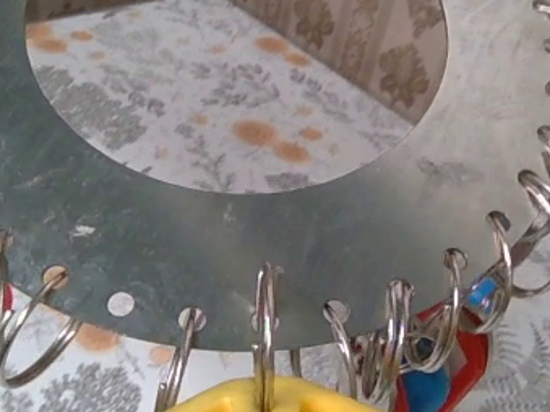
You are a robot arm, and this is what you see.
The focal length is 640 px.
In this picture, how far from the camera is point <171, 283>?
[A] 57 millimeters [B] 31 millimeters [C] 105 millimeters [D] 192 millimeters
[C]
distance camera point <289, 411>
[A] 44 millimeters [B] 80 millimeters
[B]
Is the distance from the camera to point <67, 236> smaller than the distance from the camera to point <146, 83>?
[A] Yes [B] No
[A]
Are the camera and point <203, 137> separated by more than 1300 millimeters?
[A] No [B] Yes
[A]
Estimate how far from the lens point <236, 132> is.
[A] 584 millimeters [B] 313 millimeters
[A]
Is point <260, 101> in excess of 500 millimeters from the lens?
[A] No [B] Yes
[B]
